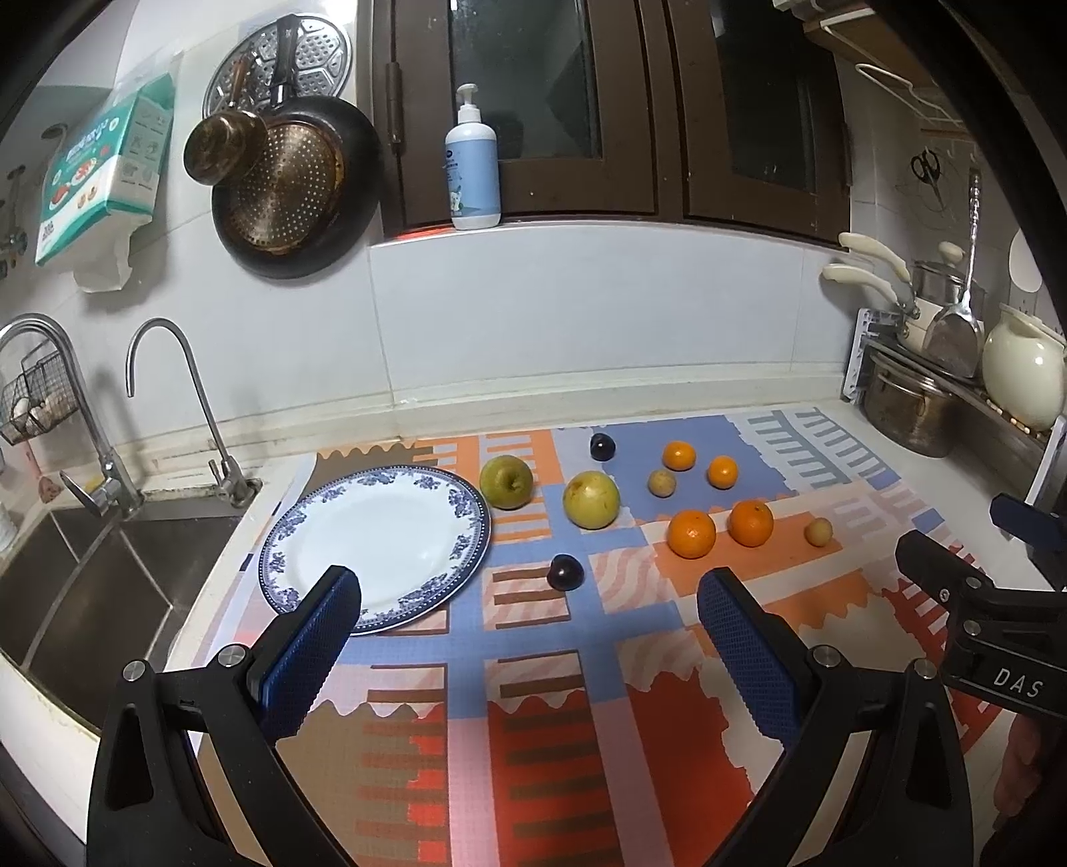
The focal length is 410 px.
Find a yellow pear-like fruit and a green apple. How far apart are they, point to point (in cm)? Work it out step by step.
Yellow pear-like fruit: pixel (591, 499), depth: about 33.0 cm
Green apple: pixel (507, 481), depth: about 36.2 cm
Gap across the image: about 7.0 cm
Depth gap = 36.2 - 33.0 = 3.2 cm
Total distance = sqrt(gap across the image^2 + depth gap^2) = sqrt(7.0^2 + 3.2^2) = 7.7 cm
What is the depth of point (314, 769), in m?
0.166
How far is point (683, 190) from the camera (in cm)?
45.9
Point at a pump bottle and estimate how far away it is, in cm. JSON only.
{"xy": [472, 159], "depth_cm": 36.8}
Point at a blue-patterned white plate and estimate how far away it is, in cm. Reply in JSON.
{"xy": [321, 534], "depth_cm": 35.2}
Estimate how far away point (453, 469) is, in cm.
44.4
